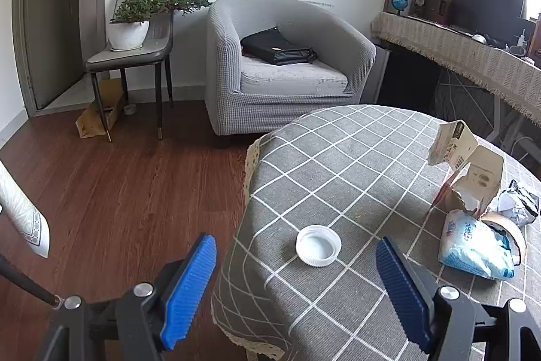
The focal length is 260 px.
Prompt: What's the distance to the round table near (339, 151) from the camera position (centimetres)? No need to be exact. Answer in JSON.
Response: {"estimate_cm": 29}

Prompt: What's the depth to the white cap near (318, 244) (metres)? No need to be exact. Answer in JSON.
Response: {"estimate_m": 0.19}

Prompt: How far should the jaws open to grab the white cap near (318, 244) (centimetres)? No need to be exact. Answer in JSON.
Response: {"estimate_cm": 3}

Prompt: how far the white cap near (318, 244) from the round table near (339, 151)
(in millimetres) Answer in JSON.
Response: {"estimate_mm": 134}

